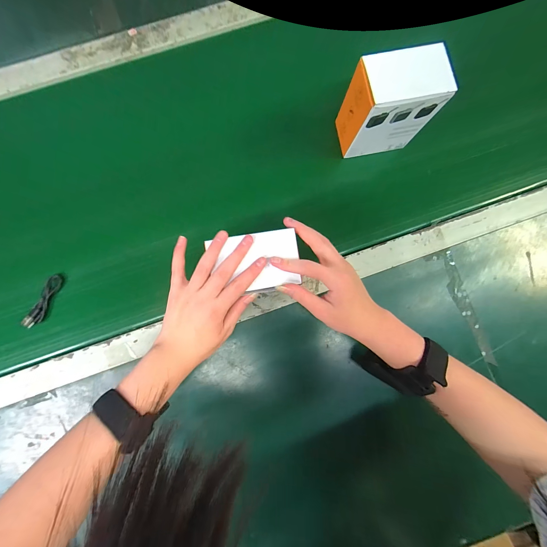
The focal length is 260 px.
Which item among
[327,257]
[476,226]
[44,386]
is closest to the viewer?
[327,257]

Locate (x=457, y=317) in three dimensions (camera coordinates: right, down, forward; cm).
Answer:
(27.5, 6.6, 38.1)

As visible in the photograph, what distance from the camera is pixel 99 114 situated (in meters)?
0.380

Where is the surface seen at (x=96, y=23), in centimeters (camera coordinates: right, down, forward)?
(-27.5, -38.8, 39.6)

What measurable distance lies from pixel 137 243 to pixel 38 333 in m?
0.188

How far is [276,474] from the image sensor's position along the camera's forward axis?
1.380 feet

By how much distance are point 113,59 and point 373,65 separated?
15.10 inches

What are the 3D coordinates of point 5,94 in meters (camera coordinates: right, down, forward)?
(-0.397, -0.266, 0.378)

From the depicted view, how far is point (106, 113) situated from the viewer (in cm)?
38.3

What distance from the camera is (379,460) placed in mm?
440

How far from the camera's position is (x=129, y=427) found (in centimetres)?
22.7

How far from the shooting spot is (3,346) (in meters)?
0.365

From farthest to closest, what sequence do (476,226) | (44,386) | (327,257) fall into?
(476,226) > (44,386) > (327,257)

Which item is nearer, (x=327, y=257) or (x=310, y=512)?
(x=327, y=257)

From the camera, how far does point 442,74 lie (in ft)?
0.943

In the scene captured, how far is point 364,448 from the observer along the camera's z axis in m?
0.457

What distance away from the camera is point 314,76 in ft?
1.248

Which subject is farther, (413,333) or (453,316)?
(453,316)

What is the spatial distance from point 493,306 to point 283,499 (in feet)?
1.452

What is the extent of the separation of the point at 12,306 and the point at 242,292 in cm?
36.5

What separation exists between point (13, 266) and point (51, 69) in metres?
0.302

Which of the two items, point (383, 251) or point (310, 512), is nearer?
point (383, 251)

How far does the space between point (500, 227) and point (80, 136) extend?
64.0cm
